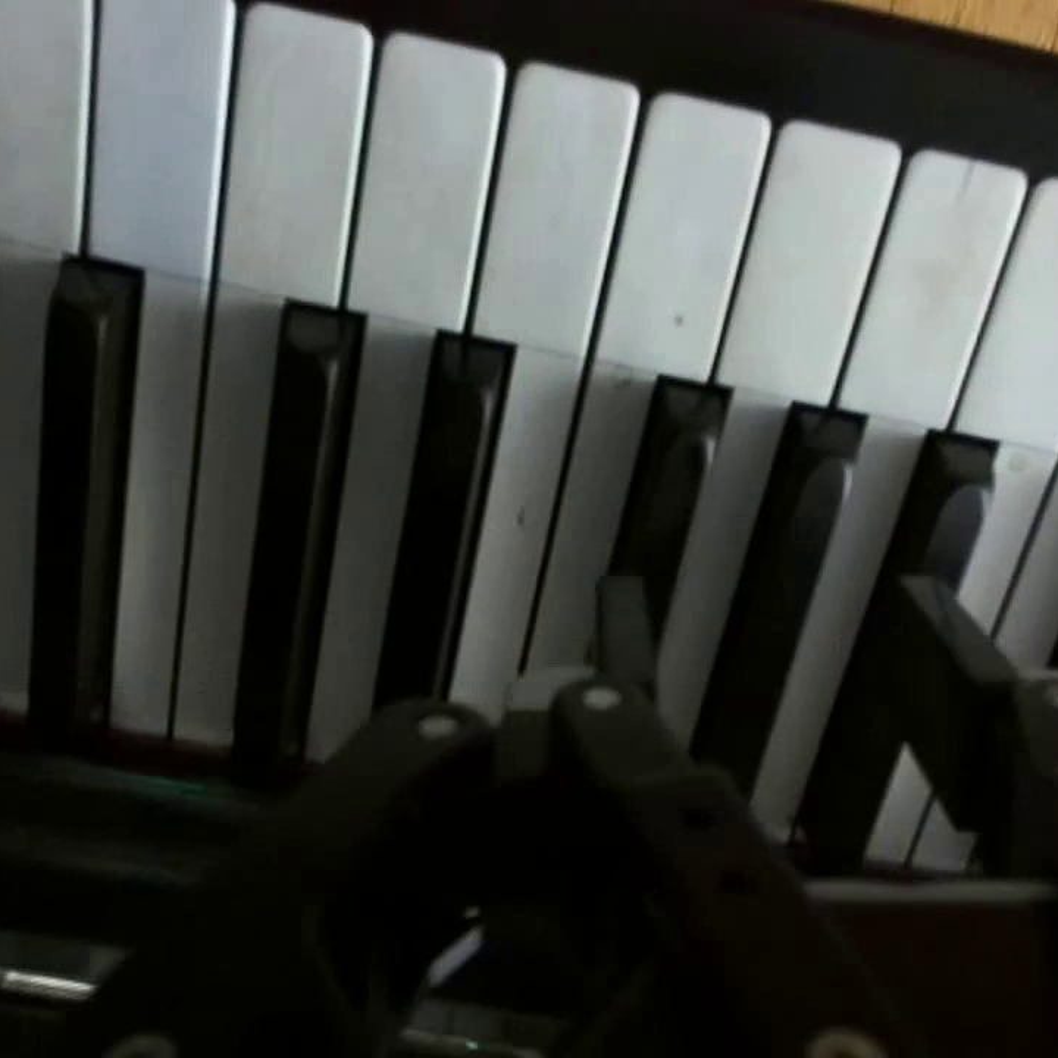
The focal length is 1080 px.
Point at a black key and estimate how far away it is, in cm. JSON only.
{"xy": [321, 332], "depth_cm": 20.0}
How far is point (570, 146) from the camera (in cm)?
19.2
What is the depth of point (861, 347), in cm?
20.3
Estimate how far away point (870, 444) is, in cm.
21.0
